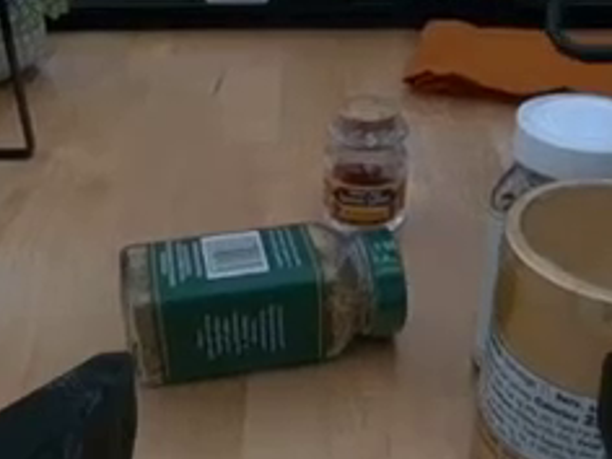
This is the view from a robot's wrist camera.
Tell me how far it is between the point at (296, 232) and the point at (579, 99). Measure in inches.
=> 4.6 inches
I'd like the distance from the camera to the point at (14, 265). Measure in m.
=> 0.392 metres
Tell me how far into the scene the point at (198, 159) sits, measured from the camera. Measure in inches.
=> 18.9 inches
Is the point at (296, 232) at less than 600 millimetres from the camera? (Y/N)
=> Y
